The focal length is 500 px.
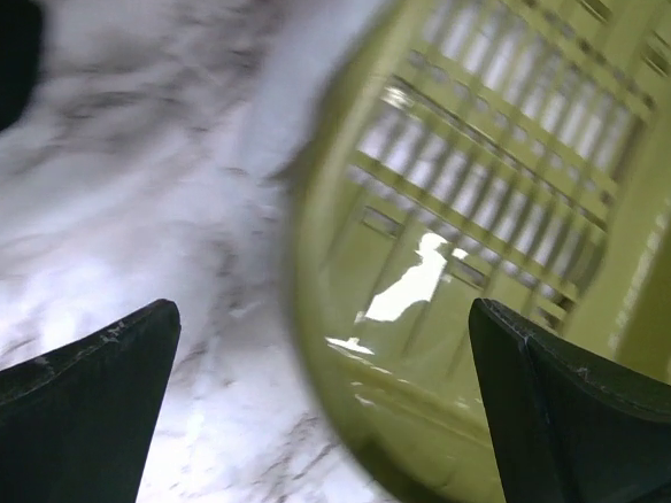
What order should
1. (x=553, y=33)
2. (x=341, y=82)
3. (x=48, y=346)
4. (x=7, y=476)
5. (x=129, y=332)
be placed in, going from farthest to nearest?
(x=553, y=33) > (x=341, y=82) > (x=48, y=346) > (x=129, y=332) > (x=7, y=476)

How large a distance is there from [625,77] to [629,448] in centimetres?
33.5

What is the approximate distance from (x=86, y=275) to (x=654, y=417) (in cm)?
25.5

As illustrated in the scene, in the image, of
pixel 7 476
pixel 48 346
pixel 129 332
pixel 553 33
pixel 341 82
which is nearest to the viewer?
pixel 7 476

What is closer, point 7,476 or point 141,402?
point 7,476

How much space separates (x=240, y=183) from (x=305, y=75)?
0.239ft

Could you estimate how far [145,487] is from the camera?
10.48 inches

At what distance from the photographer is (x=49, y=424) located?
0.279 ft

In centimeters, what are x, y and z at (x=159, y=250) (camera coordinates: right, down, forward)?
(-9.3, 0.0, 26.5)

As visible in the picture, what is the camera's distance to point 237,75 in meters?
0.274

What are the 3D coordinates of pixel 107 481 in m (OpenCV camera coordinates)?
(-0.048, 0.048, 0.105)

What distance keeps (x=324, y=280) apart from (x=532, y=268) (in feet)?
0.442

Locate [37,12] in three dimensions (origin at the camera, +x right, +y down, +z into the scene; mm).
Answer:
(-142, -115, 239)

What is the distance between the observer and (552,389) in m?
0.091

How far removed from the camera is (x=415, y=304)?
0.286 meters

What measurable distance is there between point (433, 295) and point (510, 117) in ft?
0.395

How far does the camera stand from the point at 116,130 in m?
0.257

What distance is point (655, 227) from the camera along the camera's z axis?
33.2 centimetres

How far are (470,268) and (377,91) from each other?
0.116m

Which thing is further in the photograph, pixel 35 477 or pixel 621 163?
pixel 621 163

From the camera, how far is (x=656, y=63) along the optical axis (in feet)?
1.087

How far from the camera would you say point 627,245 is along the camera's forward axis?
32.6 cm

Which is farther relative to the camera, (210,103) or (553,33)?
(553,33)
